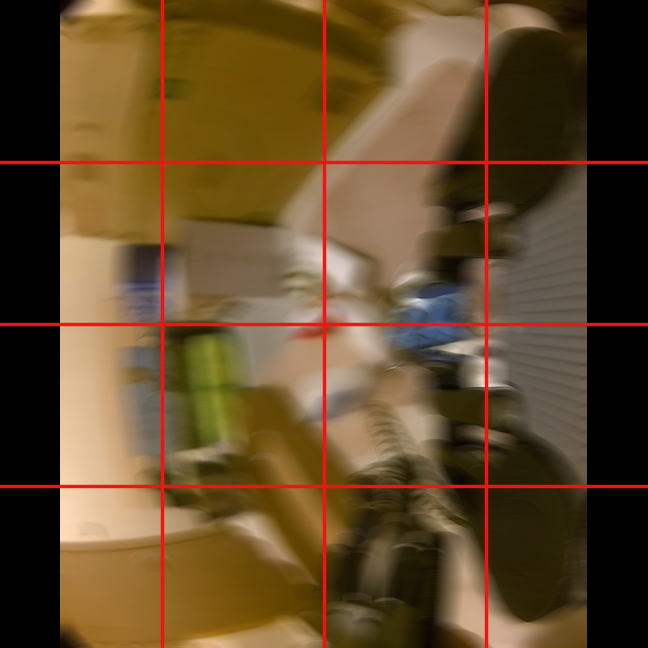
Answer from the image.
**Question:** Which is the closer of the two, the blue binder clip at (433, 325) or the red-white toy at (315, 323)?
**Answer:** blue binder clip

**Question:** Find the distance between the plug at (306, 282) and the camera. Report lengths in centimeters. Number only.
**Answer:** 40.6

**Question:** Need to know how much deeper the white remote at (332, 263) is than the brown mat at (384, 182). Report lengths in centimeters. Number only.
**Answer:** 5.5

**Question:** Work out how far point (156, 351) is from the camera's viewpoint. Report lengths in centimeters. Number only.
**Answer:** 65.6

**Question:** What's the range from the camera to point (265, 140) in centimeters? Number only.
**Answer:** 31.9

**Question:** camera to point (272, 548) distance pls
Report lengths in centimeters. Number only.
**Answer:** 65.9

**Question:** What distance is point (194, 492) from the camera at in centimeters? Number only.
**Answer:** 60.6

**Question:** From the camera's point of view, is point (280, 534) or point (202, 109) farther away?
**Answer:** point (280, 534)

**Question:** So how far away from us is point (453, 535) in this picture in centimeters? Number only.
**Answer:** 23.6

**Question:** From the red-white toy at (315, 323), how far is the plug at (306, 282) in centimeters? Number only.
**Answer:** 7.6

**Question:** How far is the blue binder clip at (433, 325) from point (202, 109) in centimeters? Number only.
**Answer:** 32.6

